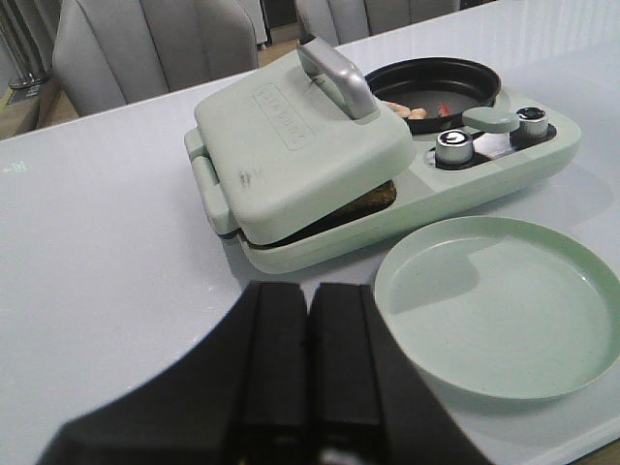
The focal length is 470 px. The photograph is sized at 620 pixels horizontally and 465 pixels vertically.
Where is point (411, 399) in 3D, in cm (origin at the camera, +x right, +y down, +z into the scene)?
(1.6, 3.0, 7.5)

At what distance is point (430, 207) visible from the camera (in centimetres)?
42.9

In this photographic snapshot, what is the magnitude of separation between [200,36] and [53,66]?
1.165ft

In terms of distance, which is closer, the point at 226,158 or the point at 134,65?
the point at 226,158

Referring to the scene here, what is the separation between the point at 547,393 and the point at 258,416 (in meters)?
0.30

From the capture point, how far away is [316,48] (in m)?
0.46

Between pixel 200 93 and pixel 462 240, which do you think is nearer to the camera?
pixel 462 240

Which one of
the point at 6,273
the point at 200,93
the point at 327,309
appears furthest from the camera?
the point at 200,93

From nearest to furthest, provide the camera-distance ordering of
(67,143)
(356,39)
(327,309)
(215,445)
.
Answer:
(215,445)
(327,309)
(67,143)
(356,39)

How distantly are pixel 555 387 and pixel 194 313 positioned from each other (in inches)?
11.58

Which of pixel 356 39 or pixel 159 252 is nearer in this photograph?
pixel 159 252

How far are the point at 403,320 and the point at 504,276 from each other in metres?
0.10

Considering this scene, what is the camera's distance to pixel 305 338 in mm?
92

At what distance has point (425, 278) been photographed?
414 millimetres

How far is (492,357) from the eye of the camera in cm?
34.7

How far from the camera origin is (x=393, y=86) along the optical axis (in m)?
0.61

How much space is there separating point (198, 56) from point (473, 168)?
1.01 metres

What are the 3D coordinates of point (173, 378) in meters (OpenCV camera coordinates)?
(-0.021, 0.026, 0.075)

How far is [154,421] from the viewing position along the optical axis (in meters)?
0.06

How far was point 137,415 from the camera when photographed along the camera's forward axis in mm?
65

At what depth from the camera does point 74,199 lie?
628mm

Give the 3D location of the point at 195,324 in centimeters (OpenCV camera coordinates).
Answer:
(-10.3, 10.0, 42.4)

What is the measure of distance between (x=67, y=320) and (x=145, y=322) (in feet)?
0.27
